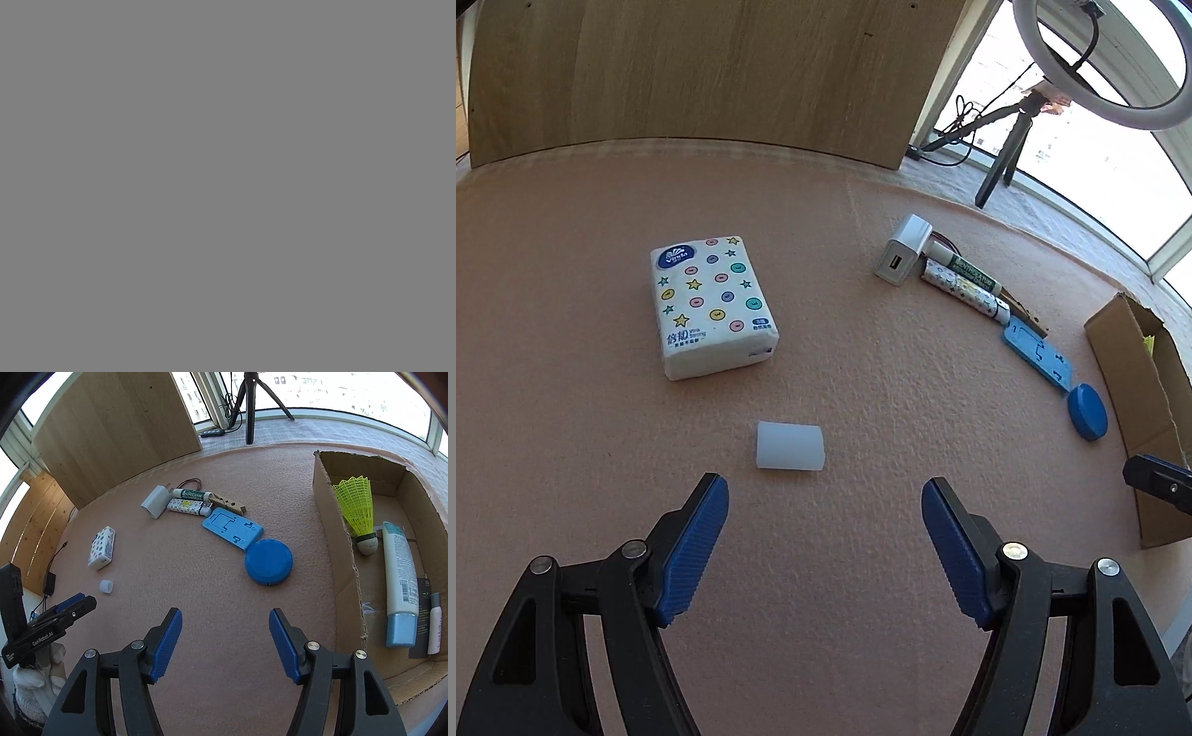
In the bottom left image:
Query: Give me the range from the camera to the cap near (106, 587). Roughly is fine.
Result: 23 cm.
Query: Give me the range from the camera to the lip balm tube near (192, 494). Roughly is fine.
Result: 25 cm.
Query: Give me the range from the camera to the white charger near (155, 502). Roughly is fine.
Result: 25 cm.
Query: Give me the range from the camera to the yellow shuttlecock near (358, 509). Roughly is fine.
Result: 13 cm.
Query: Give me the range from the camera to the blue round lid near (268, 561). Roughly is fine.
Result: 17 cm.
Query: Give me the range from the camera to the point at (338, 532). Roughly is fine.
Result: 13 cm.
